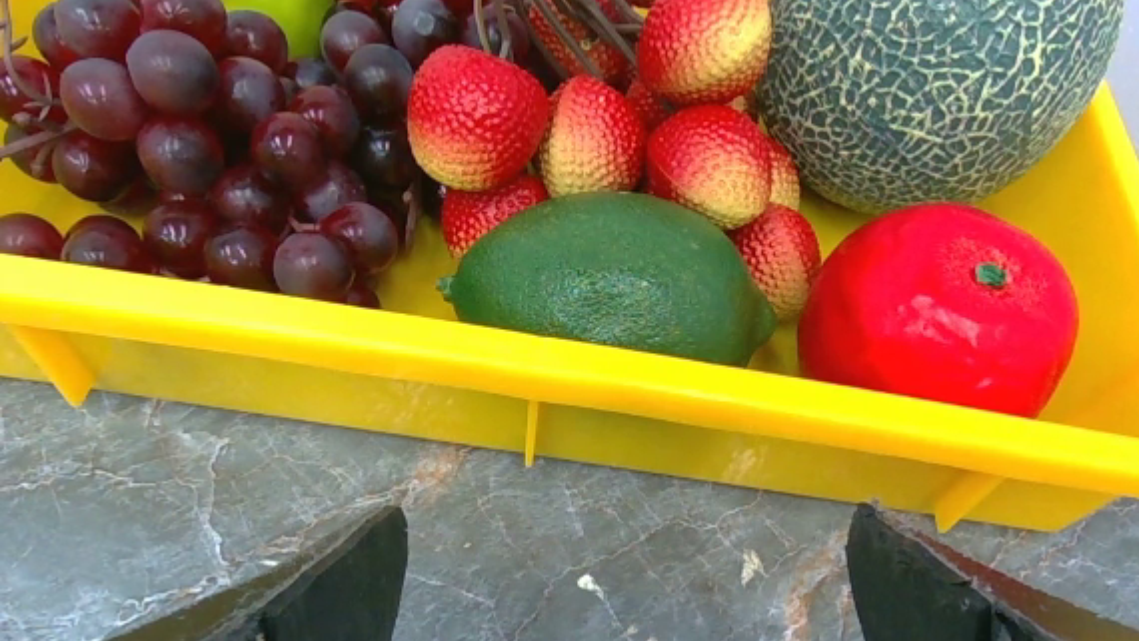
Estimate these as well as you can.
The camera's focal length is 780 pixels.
> To shift a digital zoom from framing the melon to framing the red fruit at 476,108, which horizontal direction must the view pan in the image, left or right?
left
> Sweeping your gaze from the left side of the picture, which of the green fruit at 610,268 or the melon would you notice earlier?
the green fruit
